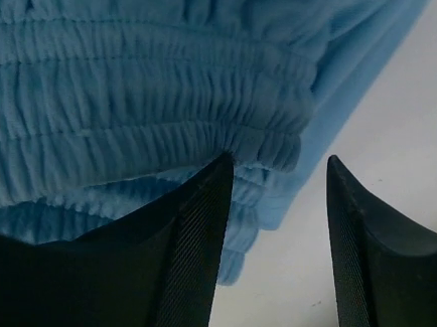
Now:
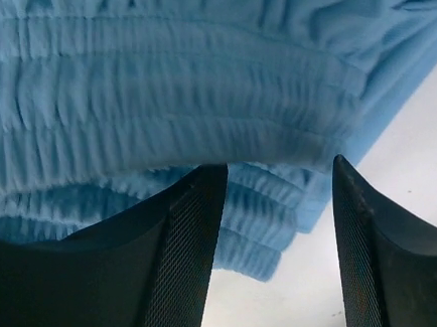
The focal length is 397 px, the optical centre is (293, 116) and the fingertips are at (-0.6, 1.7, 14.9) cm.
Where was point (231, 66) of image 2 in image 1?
[152, 67]
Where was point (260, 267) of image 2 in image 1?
[221, 271]
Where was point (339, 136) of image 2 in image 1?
[285, 128]
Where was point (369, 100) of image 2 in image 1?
[324, 90]
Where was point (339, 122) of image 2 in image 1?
[284, 114]
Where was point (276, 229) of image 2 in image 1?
[235, 230]
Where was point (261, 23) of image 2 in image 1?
[185, 18]
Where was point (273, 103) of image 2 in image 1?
[205, 101]
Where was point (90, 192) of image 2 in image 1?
[22, 209]
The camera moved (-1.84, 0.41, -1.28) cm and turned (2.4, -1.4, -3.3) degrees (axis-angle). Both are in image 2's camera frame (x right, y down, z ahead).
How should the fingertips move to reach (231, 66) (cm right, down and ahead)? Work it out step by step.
In image 1: (152, 67)
Lens distortion: small
Corrected for the turn = (152, 67) rotated by (-2.4, 1.4, 3.3) degrees = (166, 76)
Shift in x = 166 - 231 = -65 px
Pixels from centre = 166 - 293 = -127 px
Depth = (focal length × move right - pixels from centre × move ahead) / shift = (397 × (-1.84) - (-127) × (-1.28)) / (-65) = (-730.48 - 162.56) / (-65) = -893.04 / (-65) = 13.7 cm
Right of the camera = (x - centre x) × depth / focal length = (231 - 293) × 13.7 / 397 = -2.1 cm
Down from the camera = (y - centre y) × depth / focal length = (66 - 116) × 13.7 / 397 = -1.7 cm
From the fingertips = (right, down, depth) - fingertips = (-2.1, -1.7, 13.7) - (-0.6, 1.7, 14.9) = (-1.5, -3.4, -1.2) cm
Would closing now pinch that exact spot? no
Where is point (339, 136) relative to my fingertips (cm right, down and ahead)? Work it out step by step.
In image 1: (285, 128)
Lens distortion: small
Corrected for the turn = (285, 128) rotated by (-2.4, 1.4, 3.3) degrees = (294, 144)
Shift in x = 294 - 339 = -45 px
Pixels from centre = 294 - 293 = 1 px
Depth = (focal length × move right - pixels from centre × move ahead) / shift = (397 × (-1.84) - 1 × (-1.28)) / (-45) = (-730.48 - (-1.28)) / (-45) = -729.2 / (-45) = 16.2 cm
Right of the camera = (x - centre x) × depth / focal length = (339 - 293) × 16.2 / 397 = 1.9 cm
Down from the camera = (y - centre y) × depth / focal length = (136 - 116) × 16.2 / 397 = 0.8 cm
From the fingertips = (right, down, depth) - fingertips = (1.9, 0.8, 16.2) - (-0.6, 1.7, 14.9) = (2.5, -0.9, 1.3) cm
Would closing now pinch that exact spot? maybe
